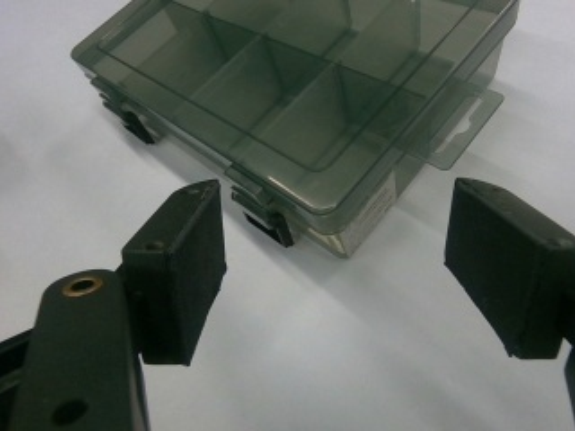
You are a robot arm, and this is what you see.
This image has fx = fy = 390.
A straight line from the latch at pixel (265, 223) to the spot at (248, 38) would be 10.9cm long.
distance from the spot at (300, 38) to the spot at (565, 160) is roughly 14.6cm
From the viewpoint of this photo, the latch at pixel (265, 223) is 16.2cm away.
